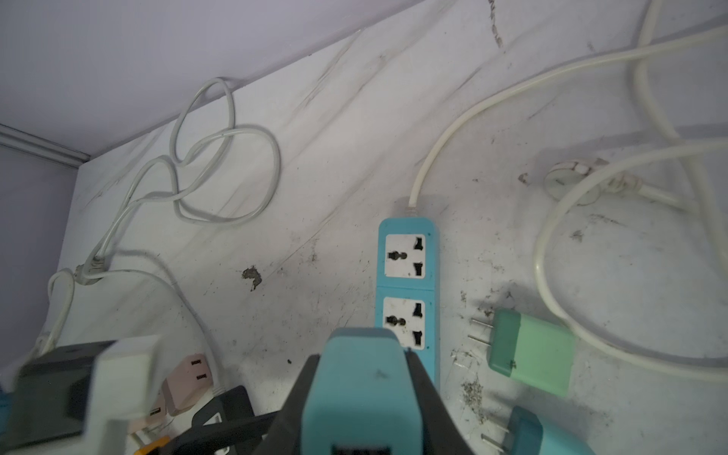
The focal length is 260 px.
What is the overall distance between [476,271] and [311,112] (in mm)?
259

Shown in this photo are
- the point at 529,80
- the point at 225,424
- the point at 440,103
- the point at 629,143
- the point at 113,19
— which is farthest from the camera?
the point at 113,19

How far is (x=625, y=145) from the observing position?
7.72 inches

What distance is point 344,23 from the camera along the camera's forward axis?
344 mm

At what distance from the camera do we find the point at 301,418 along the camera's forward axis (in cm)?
6.7

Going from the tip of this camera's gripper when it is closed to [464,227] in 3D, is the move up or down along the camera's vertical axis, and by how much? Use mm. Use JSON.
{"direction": "up", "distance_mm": 45}

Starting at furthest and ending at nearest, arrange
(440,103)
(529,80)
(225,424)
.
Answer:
(440,103) > (529,80) > (225,424)

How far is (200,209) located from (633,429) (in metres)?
0.482

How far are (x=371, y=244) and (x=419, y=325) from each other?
8.9cm

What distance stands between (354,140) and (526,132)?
0.551 feet

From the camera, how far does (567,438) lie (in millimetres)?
165

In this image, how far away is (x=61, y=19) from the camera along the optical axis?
33.9 centimetres

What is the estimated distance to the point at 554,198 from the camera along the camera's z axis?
0.207m

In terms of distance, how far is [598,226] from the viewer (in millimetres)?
193

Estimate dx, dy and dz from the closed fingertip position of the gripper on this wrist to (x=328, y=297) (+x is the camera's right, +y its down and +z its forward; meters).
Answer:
(-0.031, 0.025, 0.174)

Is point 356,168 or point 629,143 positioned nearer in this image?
point 629,143

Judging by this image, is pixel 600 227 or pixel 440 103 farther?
pixel 440 103

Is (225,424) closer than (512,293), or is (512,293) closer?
(225,424)

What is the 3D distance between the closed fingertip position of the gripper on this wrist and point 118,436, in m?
0.119

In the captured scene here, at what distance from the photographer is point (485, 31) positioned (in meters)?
0.260

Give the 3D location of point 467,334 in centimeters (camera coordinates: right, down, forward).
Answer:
(9.0, 8.8, 21.2)

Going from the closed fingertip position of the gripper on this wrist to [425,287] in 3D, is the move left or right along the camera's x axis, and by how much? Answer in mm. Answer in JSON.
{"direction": "right", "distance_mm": 53}

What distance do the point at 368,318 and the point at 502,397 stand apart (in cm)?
11.9

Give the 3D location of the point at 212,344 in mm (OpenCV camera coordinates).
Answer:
(-181, 144, 316)

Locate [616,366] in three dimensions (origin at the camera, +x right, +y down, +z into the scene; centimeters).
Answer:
(17.5, 9.3, 17.5)

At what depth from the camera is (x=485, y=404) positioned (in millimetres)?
199

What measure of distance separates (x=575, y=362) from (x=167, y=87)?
635 mm
